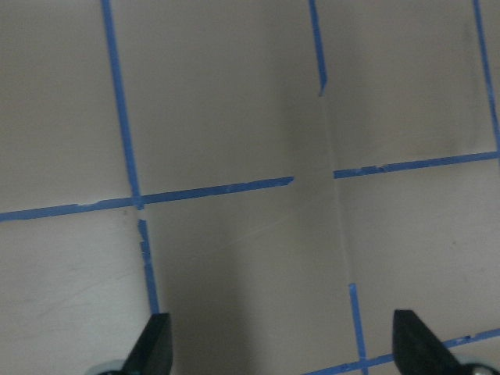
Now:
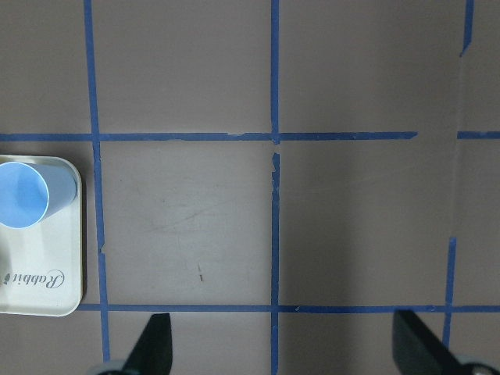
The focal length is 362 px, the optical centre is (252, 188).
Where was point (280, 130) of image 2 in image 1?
[142, 193]
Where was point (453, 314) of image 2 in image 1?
[370, 369]
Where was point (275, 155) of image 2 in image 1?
[140, 222]
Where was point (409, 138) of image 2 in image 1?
[286, 184]
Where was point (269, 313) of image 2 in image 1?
out of view
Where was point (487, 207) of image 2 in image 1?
[379, 244]
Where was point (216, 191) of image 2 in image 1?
[74, 276]
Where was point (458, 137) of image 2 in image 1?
[335, 176]
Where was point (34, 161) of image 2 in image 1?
out of view
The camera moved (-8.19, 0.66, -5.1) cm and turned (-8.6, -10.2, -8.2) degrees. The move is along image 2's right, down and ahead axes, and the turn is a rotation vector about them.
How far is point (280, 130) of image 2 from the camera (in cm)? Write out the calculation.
In image 1: (142, 193)
Lens distortion: small
Without the rotation = (142, 193) rotated by (8.6, 10.2, 8.2) degrees = (213, 128)
Parallax in x = 213 − 280 = -67 px
Pixels from centre = 213 − 252 = -39 px
Depth = (focal length × move right − pixels from centre × move ahead) / parallax = (362 × (-8.19) − (-39) × (-5.1)) / (-67) = (-2964.78 − 198.9) / (-67) = -3163.68 / (-67) = 47.2 cm
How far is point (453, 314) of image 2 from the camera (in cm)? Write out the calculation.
In image 1: (370, 369)
Lens distortion: small
Without the rotation = (370, 369) rotated by (8.6, 10.2, 8.2) degrees = (411, 334)
Parallax in x = 411 − 453 = -42 px
Pixels from centre = 411 − 252 = 159 px
Depth = (focal length × move right − pixels from centre × move ahead) / parallax = (362 × (-8.19) − 159 × (-5.1)) / (-42) = (-2964.78 − (-810.9)) / (-42) = -2153.88 / (-42) = 51.3 cm
